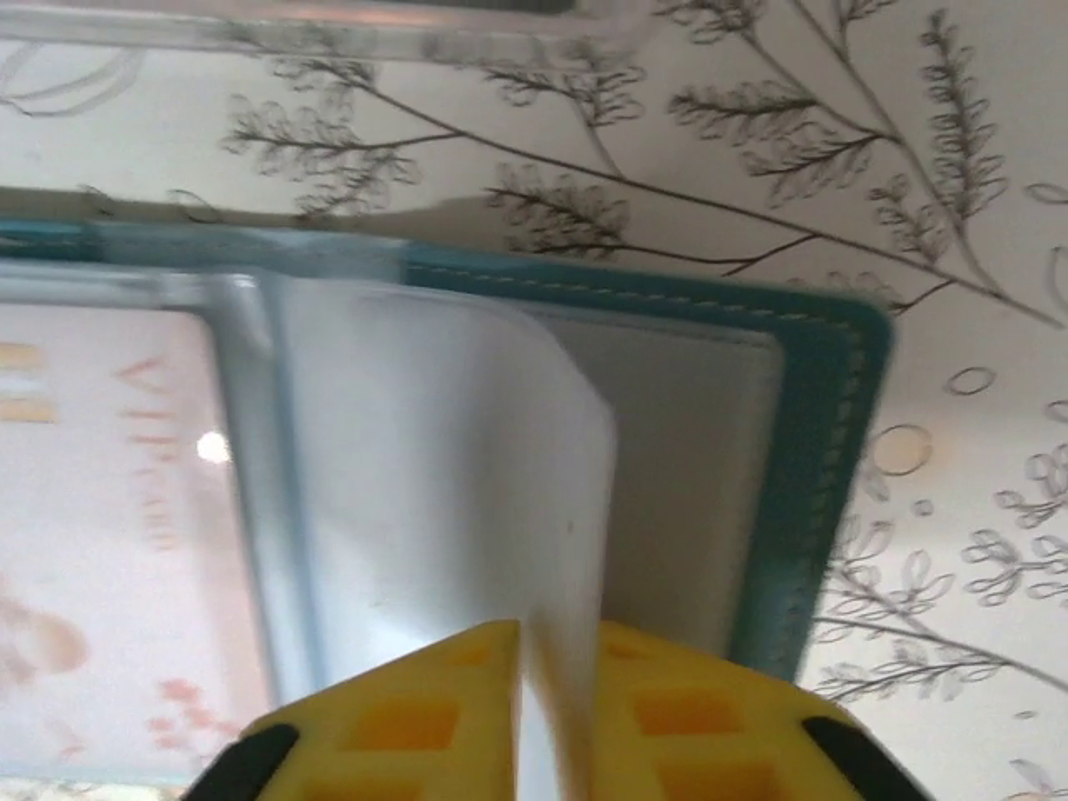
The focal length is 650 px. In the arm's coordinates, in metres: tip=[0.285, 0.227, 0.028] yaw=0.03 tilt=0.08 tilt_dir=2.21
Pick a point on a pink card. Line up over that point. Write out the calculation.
Pink card: at (102, 534)
Going straight down, the gripper lands at: (547, 645)
Error right in the picture ≈ -0.070 m
Error up in the picture ≈ 0.013 m
Picture right, in the arm's axes = (cos(yaw), sin(yaw)) = (cos(0.03), sin(0.03)) = (1.000, 0.030)
Picture up, in the arm's axes = (-sin(yaw), cos(yaw)) = (-0.030, 1.000)
Move = error right × picture right + error up × picture up = -0.070 × (1.000, 0.030) + 0.013 × (-0.030, 1.000) = (-0.070, 0.011) m
New position = tip + move = (0.285, 0.227) + (-0.070, 0.011) = (0.215, 0.238) m
Length of the move = √((-0.070)² + 0.011²) = 0.071 m
Lined up before moving (within 0.02 m)? 0.071 ≥ 0.02, so no
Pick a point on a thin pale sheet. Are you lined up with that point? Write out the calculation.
Thin pale sheet: at (453, 466)
Going straight down, the gripper lands at: (547, 645)
Error right in the picture ≈ -0.014 m
Error up in the picture ≈ 0.024 m
Picture right, in the arm's axes = (cos(yaw), sin(yaw)) = (cos(0.03), sin(0.03)) = (1.000, 0.030)
Picture up, in the arm's axes = (-sin(yaw), cos(yaw)) = (-0.030, 1.000)
Move = error right × picture right + error up × picture up = -0.014 × (1.000, 0.030) + 0.024 × (-0.030, 1.000) = (-0.015, 0.024) m
New position = tip + move = (0.285, 0.227) + (-0.015, 0.024) = (0.270, 0.251) m
Length of the move = √((-0.015)² + 0.024²) = 0.028 m
Lined up (within 0.02 m)? 0.028 ≥ 0.02, so no
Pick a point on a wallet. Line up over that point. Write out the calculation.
Wallet: at (835, 453)
Going straight down, the gripper lands at: (547, 645)
Error right in the picture ≈ 0.043 m
Error up in the picture ≈ 0.025 m
Picture right, in the arm's axes = (cos(yaw), sin(yaw)) = (cos(0.03), sin(0.03)) = (1.000, 0.030)
Picture up, in the arm's axes = (-sin(yaw), cos(yaw)) = (-0.030, 1.000)
Move = error right × picture right + error up × picture up = 0.043 × (1.000, 0.030) + 0.025 × (-0.030, 1.000) = (0.042, 0.026) m
New position = tip + move = (0.285, 0.227) + (0.042, 0.026) = (0.327, 0.253) m
Length of the move = √(0.042² + 0.026²) = 0.049 m
Lined up before moving (within 0.02 m)? 0.049 ≥ 0.02, so no
